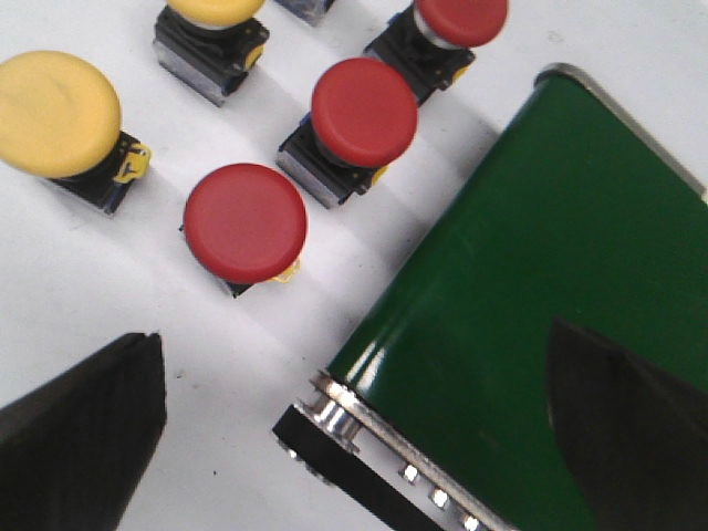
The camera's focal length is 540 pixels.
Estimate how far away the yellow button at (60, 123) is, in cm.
16.4
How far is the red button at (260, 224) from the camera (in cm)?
16.5
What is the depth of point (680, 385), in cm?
8.1
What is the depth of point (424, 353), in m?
0.185
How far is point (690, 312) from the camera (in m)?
0.218
